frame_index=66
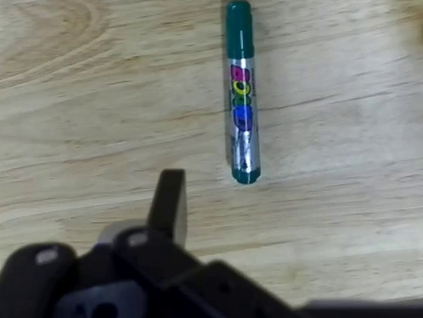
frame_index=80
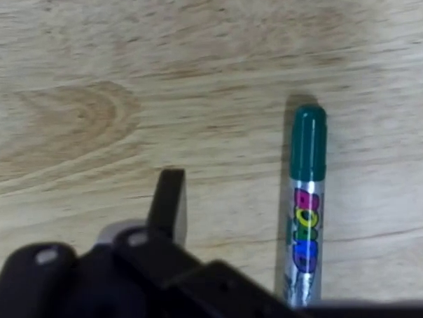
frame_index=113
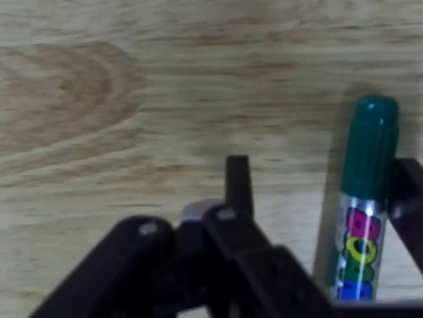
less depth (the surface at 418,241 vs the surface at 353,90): The surface at 418,241.
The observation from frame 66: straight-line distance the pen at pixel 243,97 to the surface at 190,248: 132 millimetres.
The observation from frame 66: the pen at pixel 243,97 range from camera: 317 millimetres.
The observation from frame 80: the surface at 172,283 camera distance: 95 millimetres.
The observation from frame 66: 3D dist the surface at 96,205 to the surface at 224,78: 133 millimetres.
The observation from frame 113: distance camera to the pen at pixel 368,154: 168 millimetres.
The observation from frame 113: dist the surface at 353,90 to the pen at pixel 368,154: 24 millimetres.
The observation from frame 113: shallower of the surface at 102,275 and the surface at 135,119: The surface at 102,275.
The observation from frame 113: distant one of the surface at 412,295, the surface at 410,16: The surface at 412,295.
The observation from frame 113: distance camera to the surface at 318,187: 187 millimetres.
